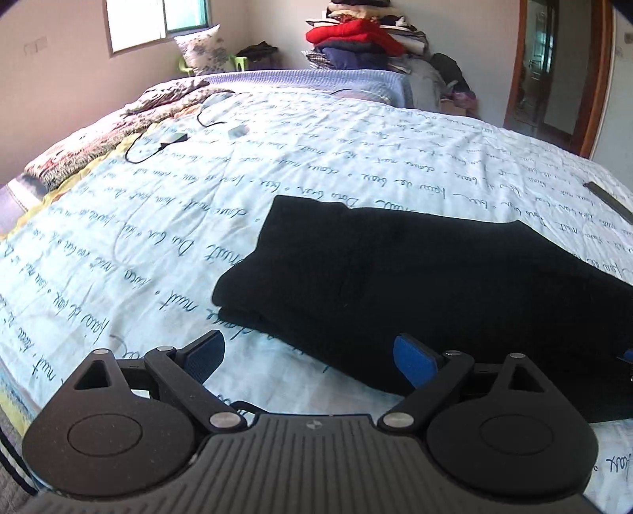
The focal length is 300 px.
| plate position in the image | Plate not visible. |
| quilt pixel | 276,166 |
